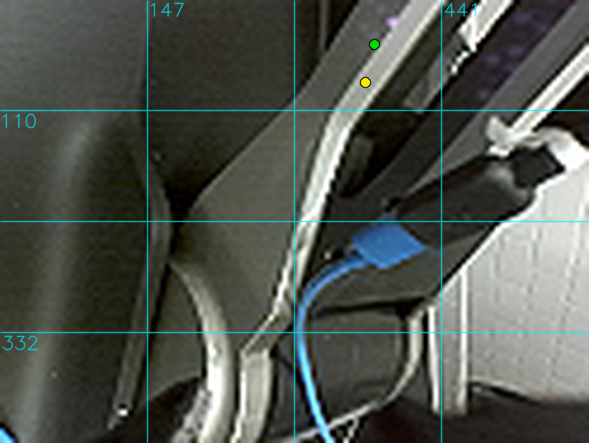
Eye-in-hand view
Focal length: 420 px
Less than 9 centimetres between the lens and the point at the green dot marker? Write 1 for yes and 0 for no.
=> 0
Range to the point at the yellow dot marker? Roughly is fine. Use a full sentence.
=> The photo places the point at the yellow dot marker at a depth of 18 centimetres.
